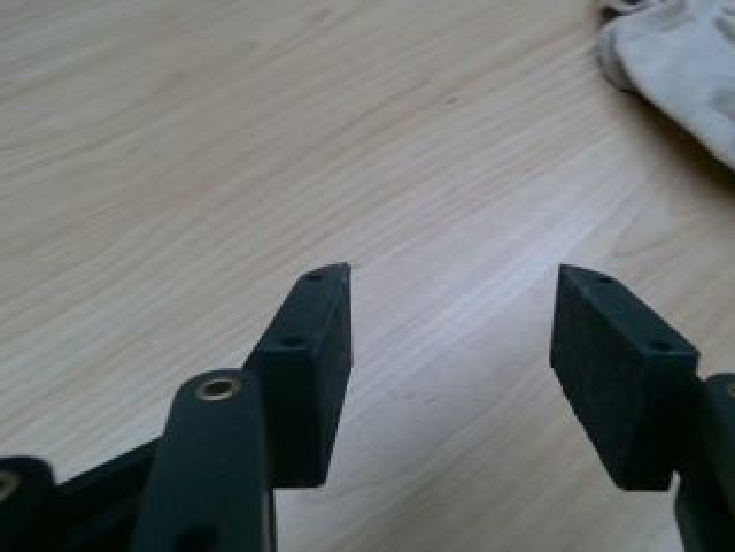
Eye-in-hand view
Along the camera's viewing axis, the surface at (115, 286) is 189 mm out.
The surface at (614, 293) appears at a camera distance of 87 mm.
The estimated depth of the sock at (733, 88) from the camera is 190 mm.
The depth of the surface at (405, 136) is 219 mm.
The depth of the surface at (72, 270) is 195 mm.
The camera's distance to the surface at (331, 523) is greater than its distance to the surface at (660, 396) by 65 mm.
